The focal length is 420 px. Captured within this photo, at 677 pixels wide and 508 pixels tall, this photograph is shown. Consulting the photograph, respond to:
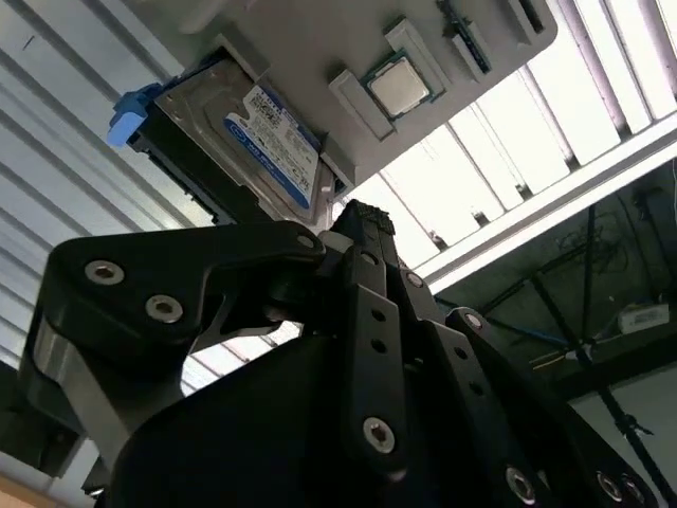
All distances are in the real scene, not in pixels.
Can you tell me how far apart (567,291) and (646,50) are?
47.56 inches

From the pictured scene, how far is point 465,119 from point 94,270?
293 mm

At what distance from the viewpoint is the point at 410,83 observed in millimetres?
279

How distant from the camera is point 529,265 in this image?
1.350 metres

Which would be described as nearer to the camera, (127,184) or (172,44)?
(172,44)

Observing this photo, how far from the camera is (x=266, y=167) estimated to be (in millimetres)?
201

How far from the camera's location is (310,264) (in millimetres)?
109

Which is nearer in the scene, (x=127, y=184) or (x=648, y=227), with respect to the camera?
(x=127, y=184)

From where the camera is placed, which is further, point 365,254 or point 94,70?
point 94,70

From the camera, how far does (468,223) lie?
1.172 feet

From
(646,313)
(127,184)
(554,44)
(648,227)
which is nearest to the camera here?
(554,44)

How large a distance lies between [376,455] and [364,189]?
0.963 ft

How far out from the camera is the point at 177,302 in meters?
0.075

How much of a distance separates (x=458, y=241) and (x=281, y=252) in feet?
0.949

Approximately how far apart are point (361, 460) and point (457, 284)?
4.611 feet

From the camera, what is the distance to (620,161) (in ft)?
1.060

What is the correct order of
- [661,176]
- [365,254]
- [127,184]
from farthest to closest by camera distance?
[661,176], [127,184], [365,254]

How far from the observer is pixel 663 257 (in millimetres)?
1310

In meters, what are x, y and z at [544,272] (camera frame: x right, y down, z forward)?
(0.663, 0.065, 1.334)

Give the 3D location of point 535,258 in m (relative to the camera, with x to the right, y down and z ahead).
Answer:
(0.637, 0.021, 1.337)

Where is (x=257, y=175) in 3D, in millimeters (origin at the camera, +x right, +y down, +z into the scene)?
(-35, -35, 189)

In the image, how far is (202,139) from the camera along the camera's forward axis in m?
0.168

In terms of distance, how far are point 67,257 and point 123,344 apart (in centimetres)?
1.9
